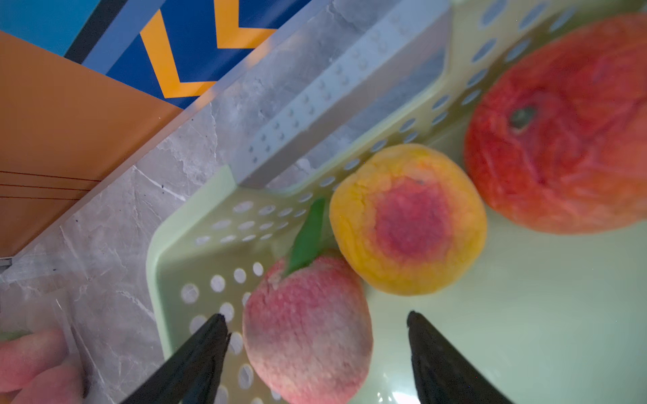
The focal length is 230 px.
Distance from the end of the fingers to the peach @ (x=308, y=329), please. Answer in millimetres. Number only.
6
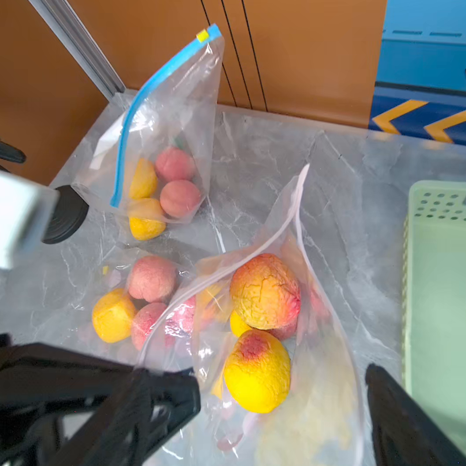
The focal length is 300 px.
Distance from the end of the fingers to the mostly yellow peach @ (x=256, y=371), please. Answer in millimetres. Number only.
189
